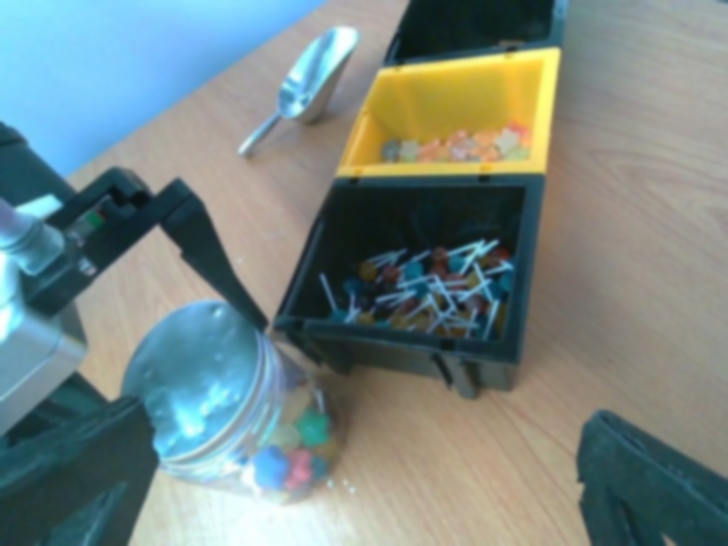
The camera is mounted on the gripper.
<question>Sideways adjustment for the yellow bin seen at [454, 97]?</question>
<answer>right: 6.7 centimetres</answer>
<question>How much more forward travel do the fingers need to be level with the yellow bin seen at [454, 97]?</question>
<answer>approx. 32.0 centimetres</answer>
